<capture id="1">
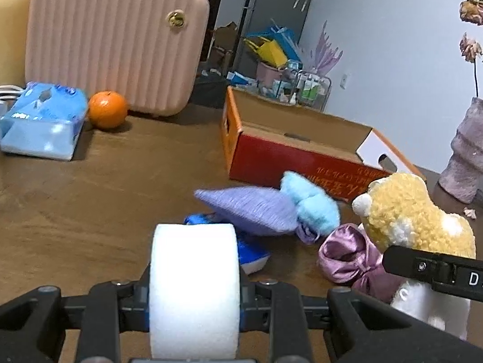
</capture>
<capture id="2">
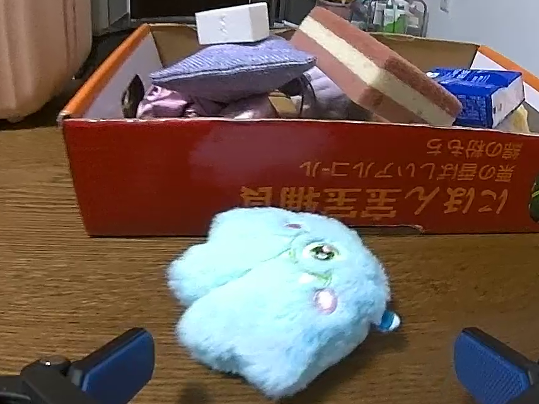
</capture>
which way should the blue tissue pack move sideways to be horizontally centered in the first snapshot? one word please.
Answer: Right
